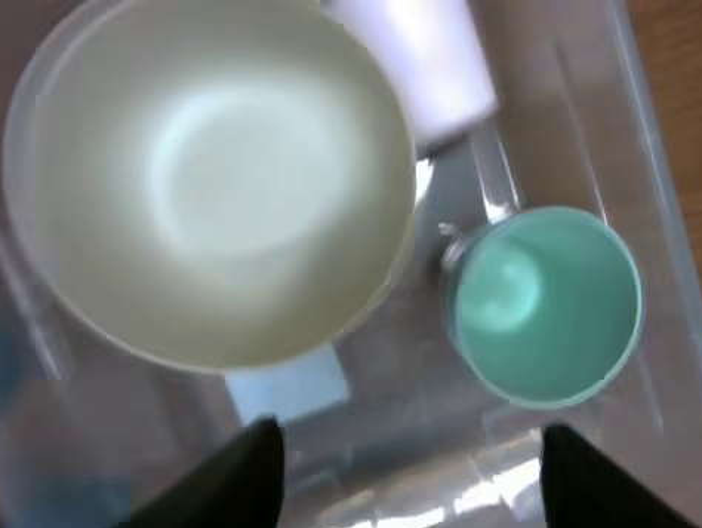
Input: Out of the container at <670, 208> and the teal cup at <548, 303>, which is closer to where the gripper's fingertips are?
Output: The teal cup
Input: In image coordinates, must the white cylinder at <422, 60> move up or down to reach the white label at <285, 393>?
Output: Down
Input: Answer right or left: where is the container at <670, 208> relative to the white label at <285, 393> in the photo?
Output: Right
